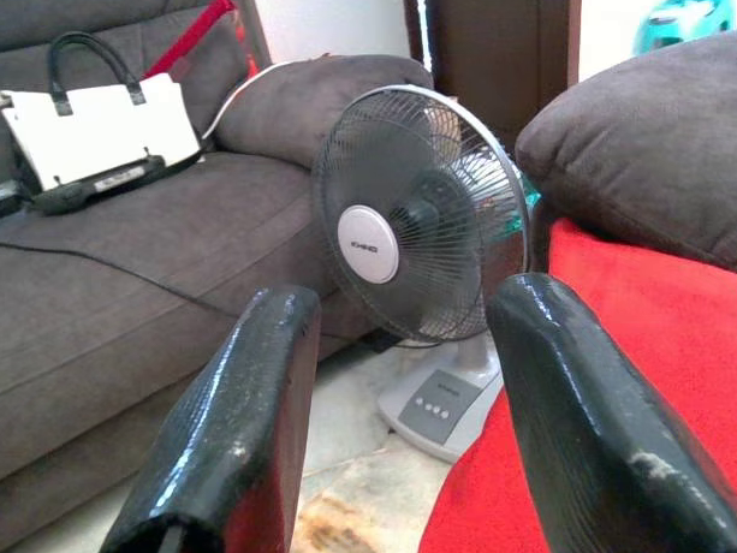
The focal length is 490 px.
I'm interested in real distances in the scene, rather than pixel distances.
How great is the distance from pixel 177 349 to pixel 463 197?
0.460 m

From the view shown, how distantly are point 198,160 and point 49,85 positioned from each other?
0.320m

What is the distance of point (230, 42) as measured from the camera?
1105 millimetres

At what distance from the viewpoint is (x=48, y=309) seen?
2.064 ft

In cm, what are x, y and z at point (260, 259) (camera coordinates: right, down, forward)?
(-16.4, -2.7, 74.4)

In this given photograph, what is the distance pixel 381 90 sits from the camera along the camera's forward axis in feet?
1.946

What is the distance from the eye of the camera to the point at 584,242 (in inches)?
15.64

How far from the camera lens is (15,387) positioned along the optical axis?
605mm

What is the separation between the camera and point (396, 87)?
57.8 centimetres

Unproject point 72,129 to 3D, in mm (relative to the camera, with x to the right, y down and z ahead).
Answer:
(-526, -262, 868)

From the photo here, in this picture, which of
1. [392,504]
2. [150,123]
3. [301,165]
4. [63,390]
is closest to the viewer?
[63,390]

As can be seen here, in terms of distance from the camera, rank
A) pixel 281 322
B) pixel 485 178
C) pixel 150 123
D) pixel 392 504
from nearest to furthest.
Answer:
1. pixel 281 322
2. pixel 485 178
3. pixel 392 504
4. pixel 150 123

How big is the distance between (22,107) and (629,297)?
980 mm

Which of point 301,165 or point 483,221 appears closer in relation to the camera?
point 483,221

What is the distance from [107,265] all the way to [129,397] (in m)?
0.191

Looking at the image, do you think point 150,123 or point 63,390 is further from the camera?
point 150,123

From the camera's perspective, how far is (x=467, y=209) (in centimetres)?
53.7

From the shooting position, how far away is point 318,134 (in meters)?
0.771

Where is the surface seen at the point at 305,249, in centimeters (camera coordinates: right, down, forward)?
(-10.0, -4.3, 77.9)

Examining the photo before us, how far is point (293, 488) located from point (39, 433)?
28.37 inches

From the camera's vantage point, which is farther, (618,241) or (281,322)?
(618,241)

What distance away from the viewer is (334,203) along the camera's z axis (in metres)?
0.638

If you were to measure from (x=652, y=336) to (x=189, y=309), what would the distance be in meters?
0.582
